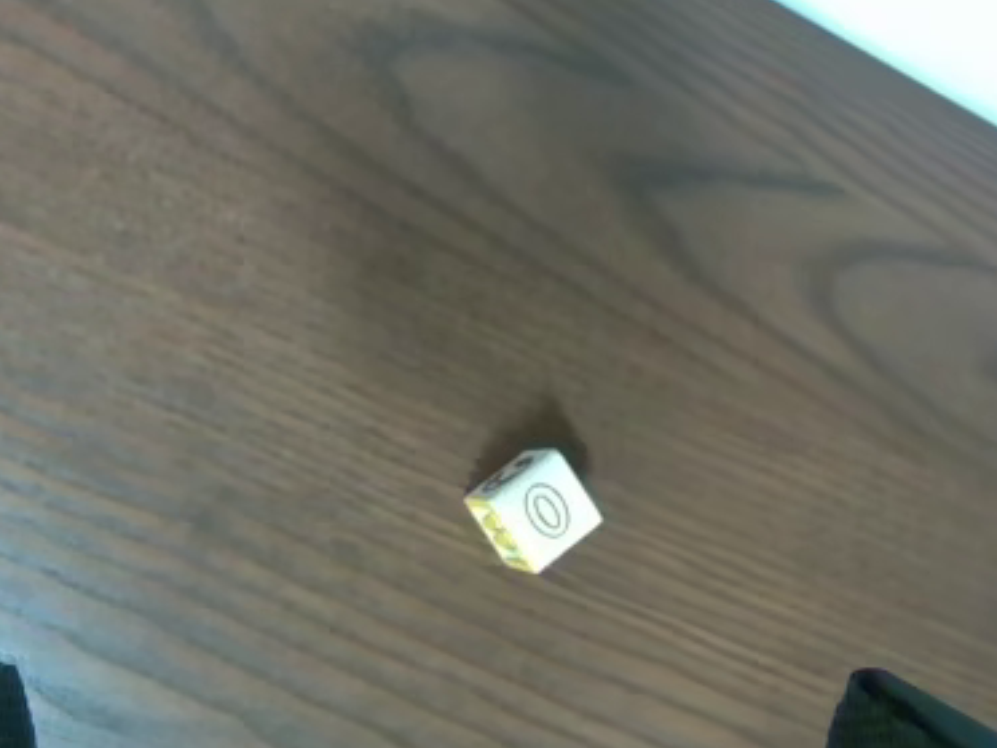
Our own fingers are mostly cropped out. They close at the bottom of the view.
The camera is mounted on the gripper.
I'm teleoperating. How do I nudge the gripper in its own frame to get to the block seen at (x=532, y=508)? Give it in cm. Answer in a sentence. It's 3.7 cm right, 8.6 cm down and 17.5 cm forward in the gripper's frame.
